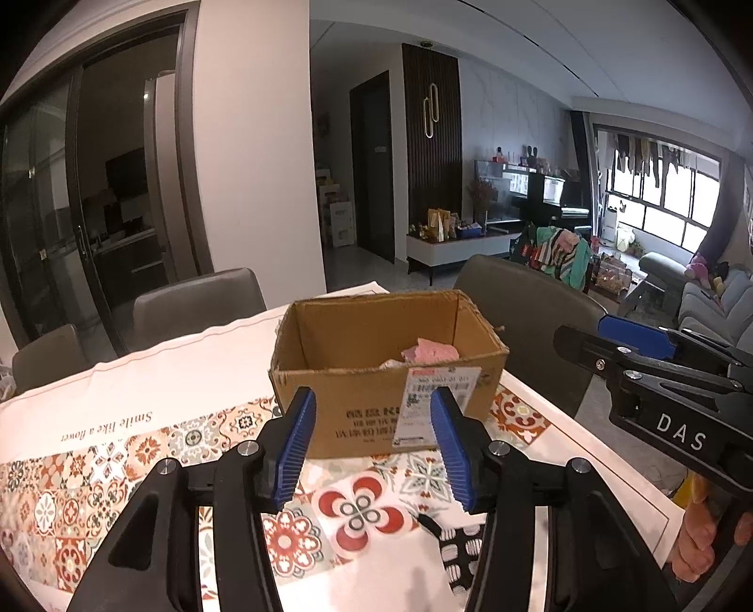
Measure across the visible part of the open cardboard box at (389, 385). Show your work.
Actual size ≈ 20.1 cm
Endpoints: (384, 293), (394, 451)
Size in pixels = √((394 - 384)² + (451 - 293)²) = 158 px
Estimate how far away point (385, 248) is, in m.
3.174
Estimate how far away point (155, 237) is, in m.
2.456
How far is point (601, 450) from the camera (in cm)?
28.2
